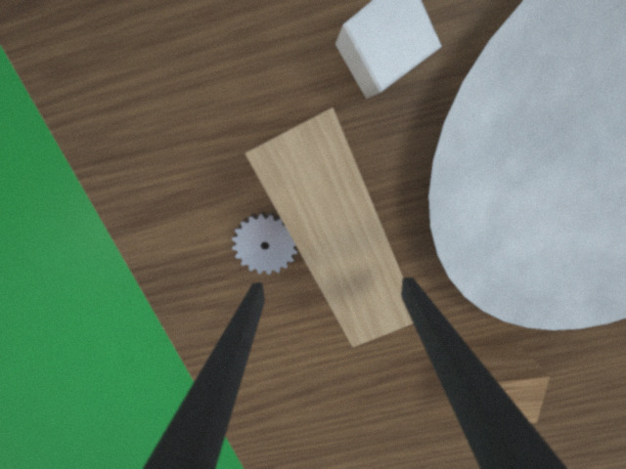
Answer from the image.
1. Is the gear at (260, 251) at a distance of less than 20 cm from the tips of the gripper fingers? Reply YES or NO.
YES
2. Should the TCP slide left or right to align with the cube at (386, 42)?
The cube at (386, 42)? right.
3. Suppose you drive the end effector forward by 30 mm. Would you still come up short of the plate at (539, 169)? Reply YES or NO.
YES
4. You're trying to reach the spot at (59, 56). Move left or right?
Left, that's it.
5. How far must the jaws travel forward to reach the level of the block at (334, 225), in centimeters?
Something like 1.4 cm.
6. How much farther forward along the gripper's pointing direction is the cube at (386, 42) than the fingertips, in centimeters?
3.3 cm along the approach axis.
